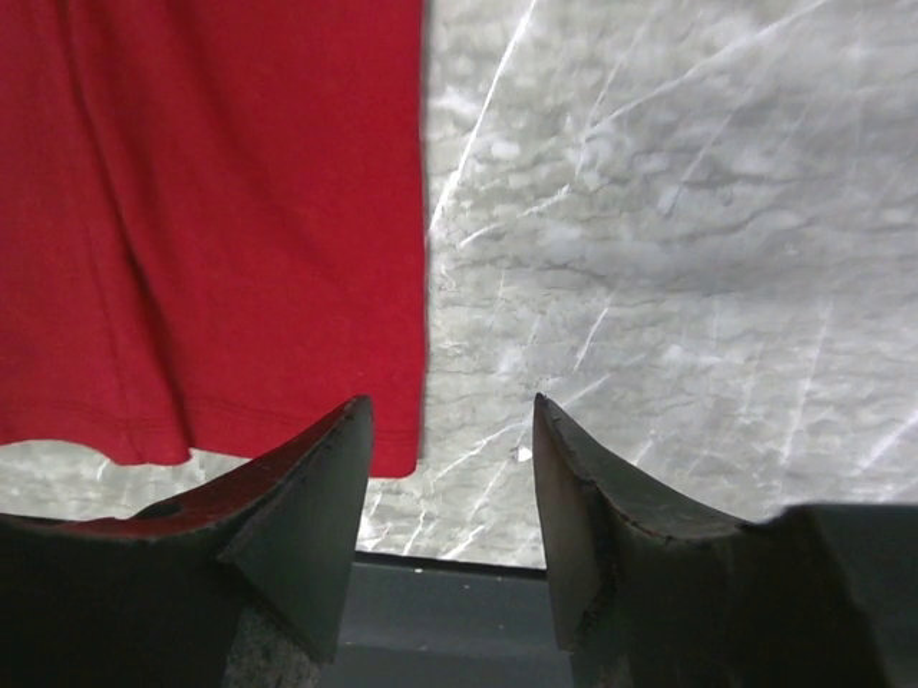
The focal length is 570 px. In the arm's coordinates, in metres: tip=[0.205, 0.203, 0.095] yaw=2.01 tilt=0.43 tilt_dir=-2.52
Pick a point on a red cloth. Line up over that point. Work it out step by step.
Red cloth: pixel (211, 197)
Where the gripper would land: (477, 294)
Gap right in the image ≈ -0.099 m
Gap up in the image ≈ 0.040 m
Image right, in the arm's axes = (cos(yaw), sin(yaw)) = (cos(2.01), sin(2.01)) = (-0.425, 0.905)
Image up, in the arm's axes = (-sin(yaw), cos(yaw)) = (-0.905, -0.425)
Move = gap right · image right + gap up · image up = -0.099 · (-0.425, 0.905) + 0.040 · (-0.905, -0.425) = (0.006, -0.107) m
Goal = tip + move = (0.205, 0.203) + (0.006, -0.107) = (0.211, 0.096) m
Length of the move = √(0.006² + (-0.107)²) = 0.107 m
Lined up already (within 0.02 m)? 0.107 ≥ 0.02, so no
